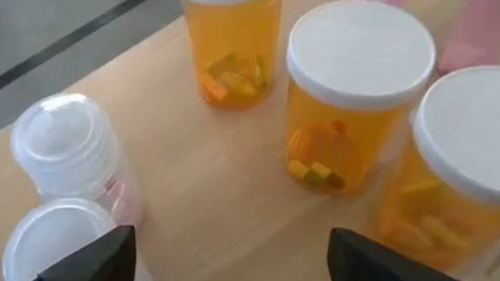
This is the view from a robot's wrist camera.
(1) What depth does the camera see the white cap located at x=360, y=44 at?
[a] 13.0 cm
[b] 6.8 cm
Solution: a
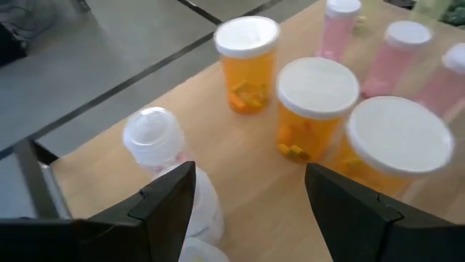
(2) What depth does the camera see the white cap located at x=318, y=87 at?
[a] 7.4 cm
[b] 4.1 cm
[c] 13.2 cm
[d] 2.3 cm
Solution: c
